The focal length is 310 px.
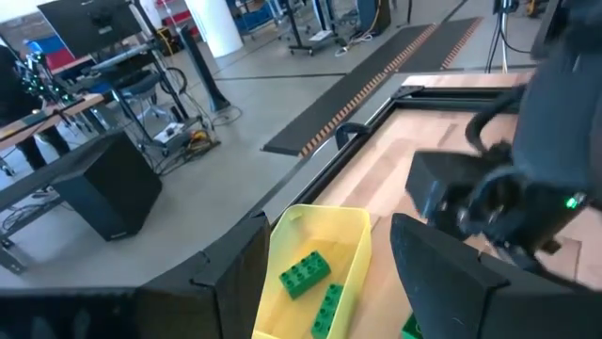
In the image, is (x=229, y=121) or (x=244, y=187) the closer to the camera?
(x=244, y=187)

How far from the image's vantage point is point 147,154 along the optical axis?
3.128 meters

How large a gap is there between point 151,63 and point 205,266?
3738 mm

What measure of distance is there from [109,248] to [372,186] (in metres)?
2.276

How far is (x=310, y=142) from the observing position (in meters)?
2.461

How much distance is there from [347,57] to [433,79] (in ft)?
10.837

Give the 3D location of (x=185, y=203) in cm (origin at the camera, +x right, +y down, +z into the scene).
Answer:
(-90.8, 24.3, 233.9)

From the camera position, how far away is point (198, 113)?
3.464 metres

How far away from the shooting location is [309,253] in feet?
1.382

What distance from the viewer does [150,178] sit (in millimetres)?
2545

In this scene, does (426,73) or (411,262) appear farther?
(426,73)

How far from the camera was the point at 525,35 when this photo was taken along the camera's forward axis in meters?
2.902

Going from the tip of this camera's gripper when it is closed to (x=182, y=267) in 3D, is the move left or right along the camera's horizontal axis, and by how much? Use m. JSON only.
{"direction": "left", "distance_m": 0.036}

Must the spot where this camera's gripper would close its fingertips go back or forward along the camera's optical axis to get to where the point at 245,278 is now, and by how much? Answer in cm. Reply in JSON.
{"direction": "back", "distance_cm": 3.3}

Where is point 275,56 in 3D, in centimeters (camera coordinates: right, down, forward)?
(-47.1, -189.6, 500.7)

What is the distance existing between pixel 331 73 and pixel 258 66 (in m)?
1.717

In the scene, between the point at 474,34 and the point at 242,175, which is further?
the point at 474,34

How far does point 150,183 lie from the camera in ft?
8.226

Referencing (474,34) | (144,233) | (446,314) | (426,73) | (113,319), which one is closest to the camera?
(113,319)

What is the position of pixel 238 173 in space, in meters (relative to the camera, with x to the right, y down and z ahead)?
(-0.524, 0.012, 2.449)

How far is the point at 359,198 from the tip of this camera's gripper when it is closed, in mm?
417

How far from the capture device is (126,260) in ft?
6.530

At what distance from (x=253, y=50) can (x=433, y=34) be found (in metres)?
3.398

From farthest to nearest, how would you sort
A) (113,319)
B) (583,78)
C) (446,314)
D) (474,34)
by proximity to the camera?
(474,34) > (583,78) > (446,314) > (113,319)

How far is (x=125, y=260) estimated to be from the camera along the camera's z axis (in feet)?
6.542

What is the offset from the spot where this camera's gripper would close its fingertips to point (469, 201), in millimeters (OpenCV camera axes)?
(94, -1, 81)

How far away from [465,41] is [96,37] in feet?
11.524
